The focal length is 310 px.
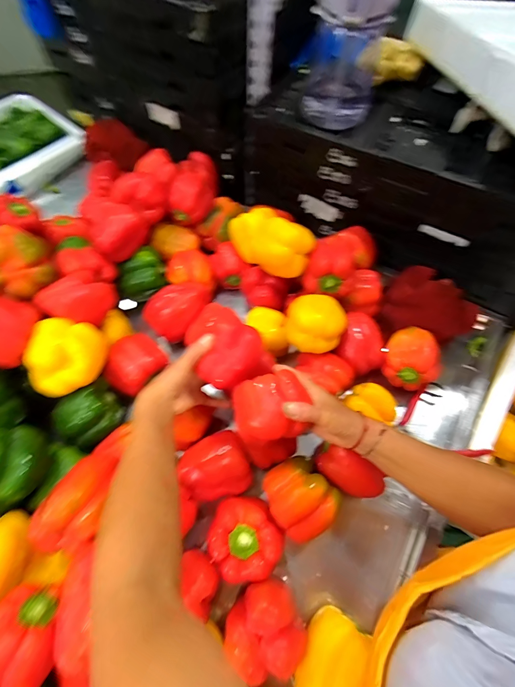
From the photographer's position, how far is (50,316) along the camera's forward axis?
17.93 inches

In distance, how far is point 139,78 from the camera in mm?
653

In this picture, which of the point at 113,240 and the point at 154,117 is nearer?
the point at 113,240

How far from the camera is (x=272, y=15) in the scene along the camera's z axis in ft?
1.660

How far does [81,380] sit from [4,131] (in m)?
0.930

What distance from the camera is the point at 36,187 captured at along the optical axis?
33.04 inches

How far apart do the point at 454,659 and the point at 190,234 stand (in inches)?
25.30

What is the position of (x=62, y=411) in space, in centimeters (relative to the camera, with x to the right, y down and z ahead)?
(-27.7, 9.7, 44.5)

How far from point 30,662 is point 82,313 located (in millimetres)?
396

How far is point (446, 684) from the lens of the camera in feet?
0.494

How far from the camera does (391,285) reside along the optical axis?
0.598m

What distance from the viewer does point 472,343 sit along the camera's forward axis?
590 millimetres

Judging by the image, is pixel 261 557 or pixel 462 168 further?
pixel 462 168

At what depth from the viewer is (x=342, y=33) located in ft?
1.475

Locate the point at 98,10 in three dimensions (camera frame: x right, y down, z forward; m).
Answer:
(-0.300, -0.630, 0.592)

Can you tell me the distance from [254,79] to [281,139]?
0.141m

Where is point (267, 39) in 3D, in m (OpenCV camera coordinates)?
(0.017, -0.518, 0.534)

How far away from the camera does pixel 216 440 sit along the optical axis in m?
0.448

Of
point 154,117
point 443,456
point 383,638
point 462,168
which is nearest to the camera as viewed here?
point 383,638

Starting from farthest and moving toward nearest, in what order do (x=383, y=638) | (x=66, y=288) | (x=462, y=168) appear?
(x=462, y=168)
(x=66, y=288)
(x=383, y=638)

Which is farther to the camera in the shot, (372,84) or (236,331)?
(372,84)

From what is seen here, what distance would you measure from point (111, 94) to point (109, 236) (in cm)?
46.6

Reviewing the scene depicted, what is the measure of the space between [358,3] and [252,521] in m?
0.665
